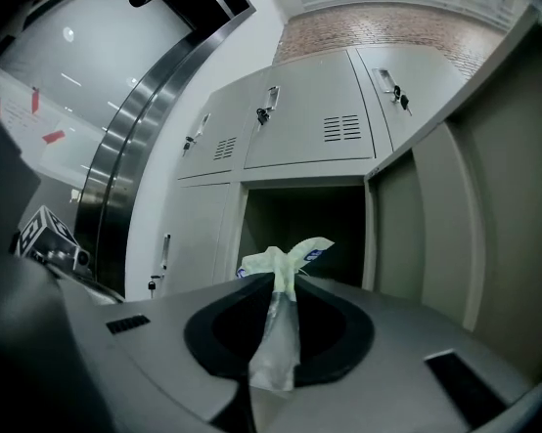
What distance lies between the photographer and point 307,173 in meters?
0.243

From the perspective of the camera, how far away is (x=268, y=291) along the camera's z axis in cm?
10.7

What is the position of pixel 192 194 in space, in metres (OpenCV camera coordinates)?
(-0.221, -0.057, 0.390)

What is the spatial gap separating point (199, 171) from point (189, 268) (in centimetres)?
26.2

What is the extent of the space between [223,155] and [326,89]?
303 mm

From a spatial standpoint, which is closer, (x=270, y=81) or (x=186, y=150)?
(x=270, y=81)

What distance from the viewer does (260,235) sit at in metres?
0.445

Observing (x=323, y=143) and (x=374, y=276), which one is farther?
(x=323, y=143)

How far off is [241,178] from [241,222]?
9.5 cm

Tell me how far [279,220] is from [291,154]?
1.036 ft

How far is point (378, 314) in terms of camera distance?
0.048m

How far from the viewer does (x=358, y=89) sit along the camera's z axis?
21.7cm

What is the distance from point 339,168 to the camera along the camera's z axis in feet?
0.711

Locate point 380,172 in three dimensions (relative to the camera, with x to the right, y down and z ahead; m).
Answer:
(0.146, -0.057, 0.161)

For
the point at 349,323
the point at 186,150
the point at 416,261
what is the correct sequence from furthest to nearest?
the point at 186,150 → the point at 416,261 → the point at 349,323

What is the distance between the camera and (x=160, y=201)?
1.544ft

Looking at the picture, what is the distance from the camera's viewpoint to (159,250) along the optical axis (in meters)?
0.430

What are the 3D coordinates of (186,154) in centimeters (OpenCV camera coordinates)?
(-30.4, -21.1, 46.6)

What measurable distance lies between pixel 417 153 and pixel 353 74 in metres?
0.317

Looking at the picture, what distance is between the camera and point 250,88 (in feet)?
1.263

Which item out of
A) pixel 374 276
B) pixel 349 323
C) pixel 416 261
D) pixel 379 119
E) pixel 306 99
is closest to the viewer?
pixel 349 323

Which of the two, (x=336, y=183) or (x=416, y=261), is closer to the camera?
(x=416, y=261)

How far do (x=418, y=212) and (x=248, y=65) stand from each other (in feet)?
3.331
